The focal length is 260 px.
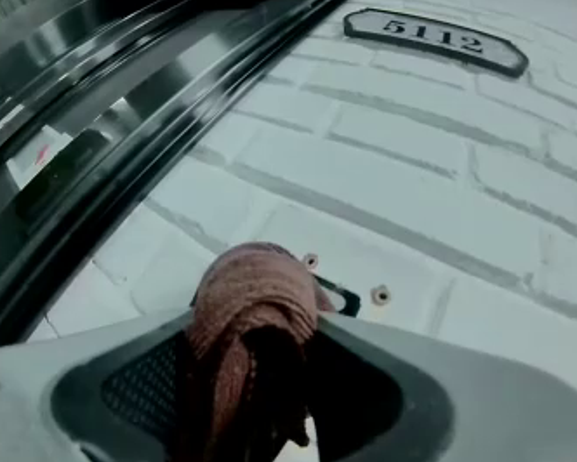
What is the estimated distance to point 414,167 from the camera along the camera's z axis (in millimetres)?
199

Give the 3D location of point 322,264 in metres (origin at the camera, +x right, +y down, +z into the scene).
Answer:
(0.022, 0.022, 0.173)

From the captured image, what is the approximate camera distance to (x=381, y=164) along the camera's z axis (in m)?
0.204

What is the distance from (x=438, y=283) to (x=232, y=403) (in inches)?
5.37

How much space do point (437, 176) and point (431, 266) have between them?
7.5 centimetres

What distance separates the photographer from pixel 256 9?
0.306m

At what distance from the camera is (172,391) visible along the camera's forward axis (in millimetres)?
84

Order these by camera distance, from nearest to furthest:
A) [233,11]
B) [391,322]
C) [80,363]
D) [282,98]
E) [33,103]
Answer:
1. [80,363]
2. [391,322]
3. [282,98]
4. [33,103]
5. [233,11]

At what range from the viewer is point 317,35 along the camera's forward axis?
12.46 inches

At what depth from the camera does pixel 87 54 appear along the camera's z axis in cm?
70.7

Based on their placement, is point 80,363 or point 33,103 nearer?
point 80,363

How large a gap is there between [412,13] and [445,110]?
29.3 centimetres

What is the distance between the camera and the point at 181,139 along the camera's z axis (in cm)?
21.9

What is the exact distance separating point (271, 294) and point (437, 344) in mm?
54

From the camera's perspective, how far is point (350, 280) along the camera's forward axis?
16.7cm

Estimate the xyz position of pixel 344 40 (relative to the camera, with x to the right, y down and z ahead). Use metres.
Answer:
(0.086, -0.258, 0.303)

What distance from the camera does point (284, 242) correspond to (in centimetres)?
18.2

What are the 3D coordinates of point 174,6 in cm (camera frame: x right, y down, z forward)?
(-48.9, -98.1, 82.3)

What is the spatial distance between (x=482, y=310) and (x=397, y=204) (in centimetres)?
9.0

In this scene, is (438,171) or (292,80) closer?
(438,171)

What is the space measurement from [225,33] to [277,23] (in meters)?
0.071

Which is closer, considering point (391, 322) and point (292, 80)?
point (391, 322)

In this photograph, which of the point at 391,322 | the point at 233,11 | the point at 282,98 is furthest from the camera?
the point at 233,11
